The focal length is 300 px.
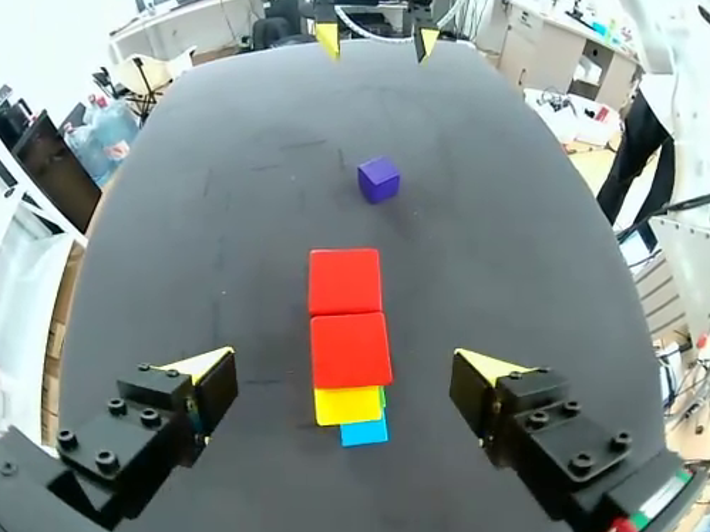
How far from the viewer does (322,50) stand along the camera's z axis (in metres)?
0.493

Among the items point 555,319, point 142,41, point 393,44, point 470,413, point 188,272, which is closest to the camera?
point 470,413

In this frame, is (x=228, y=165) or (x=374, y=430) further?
(x=228, y=165)

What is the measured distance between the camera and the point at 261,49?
1.712 metres

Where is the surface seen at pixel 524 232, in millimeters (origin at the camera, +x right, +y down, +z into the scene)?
(183, -33, 286)

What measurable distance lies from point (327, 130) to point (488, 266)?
0.258 metres

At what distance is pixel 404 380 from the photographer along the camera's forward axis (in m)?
0.225

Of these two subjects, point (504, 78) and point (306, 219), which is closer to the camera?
point (306, 219)

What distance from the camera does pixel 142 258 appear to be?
0.274 m

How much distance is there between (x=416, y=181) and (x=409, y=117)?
0.409ft

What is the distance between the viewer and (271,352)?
235 mm

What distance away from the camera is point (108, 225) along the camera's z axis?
0.296 metres

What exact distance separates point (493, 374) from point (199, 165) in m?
0.390

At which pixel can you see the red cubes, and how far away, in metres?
(347,315), 0.124 metres

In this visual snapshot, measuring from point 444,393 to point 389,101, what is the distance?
38.6 cm

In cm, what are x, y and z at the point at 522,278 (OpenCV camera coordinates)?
(16.5, 1.4, 26.2)

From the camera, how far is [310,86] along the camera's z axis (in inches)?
16.48

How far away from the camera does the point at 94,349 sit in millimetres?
223
